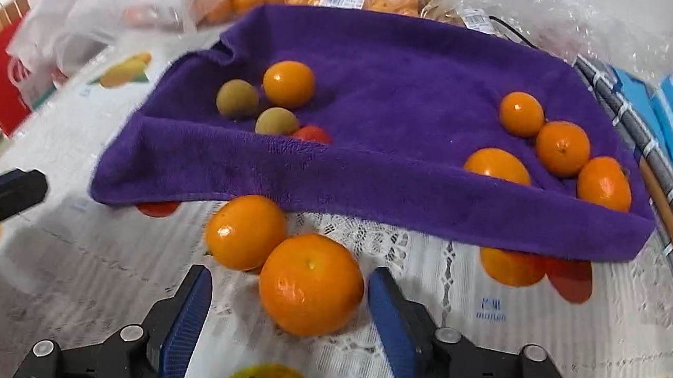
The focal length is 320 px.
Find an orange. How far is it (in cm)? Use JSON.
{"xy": [310, 276], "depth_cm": 10.8}
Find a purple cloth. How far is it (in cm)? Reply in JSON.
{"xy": [410, 93], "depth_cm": 21.6}
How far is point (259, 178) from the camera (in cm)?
15.2
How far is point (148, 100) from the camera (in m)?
0.18
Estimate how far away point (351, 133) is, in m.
0.19
